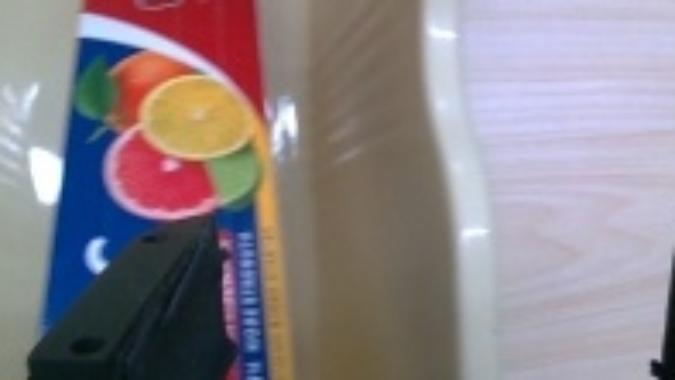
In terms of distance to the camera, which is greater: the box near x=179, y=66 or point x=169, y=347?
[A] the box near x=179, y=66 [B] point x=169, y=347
A
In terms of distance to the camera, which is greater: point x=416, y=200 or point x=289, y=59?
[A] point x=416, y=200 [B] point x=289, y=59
B
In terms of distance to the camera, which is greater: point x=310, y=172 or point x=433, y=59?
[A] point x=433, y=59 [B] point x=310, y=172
B
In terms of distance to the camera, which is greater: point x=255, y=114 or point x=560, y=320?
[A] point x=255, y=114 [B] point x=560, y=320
B
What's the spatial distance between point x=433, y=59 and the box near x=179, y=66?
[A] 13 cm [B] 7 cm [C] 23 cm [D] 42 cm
B
